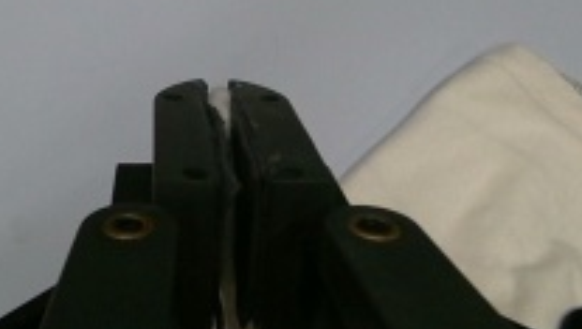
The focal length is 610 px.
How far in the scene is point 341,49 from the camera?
252 mm

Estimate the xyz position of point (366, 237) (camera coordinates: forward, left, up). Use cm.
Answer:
(7.7, -0.9, -0.9)

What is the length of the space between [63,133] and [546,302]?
175mm

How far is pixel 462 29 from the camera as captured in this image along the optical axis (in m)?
0.265

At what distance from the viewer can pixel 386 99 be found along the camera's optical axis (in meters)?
0.245

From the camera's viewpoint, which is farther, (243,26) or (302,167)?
(243,26)

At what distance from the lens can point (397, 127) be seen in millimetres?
240

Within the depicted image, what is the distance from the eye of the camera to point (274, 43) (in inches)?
9.74

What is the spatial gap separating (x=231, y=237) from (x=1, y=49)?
180 millimetres

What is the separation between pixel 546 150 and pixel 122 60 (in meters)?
0.163

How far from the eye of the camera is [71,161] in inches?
8.38

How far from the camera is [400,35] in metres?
0.259

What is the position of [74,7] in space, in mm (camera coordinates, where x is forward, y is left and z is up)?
(240, 90, 66)

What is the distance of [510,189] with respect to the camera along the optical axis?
0.236 meters

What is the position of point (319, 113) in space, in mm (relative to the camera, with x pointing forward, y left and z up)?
(237, -10, 19)

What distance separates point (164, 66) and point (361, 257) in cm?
18.0

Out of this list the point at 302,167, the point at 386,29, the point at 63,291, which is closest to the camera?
the point at 63,291

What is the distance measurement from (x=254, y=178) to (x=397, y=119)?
0.537ft

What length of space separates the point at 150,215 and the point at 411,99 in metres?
0.185

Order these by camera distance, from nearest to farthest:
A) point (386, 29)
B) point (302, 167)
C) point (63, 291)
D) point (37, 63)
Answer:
point (63, 291) → point (302, 167) → point (37, 63) → point (386, 29)

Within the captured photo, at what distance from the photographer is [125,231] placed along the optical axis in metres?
0.073

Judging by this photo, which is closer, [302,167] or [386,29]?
[302,167]

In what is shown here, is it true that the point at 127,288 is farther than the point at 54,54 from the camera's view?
No
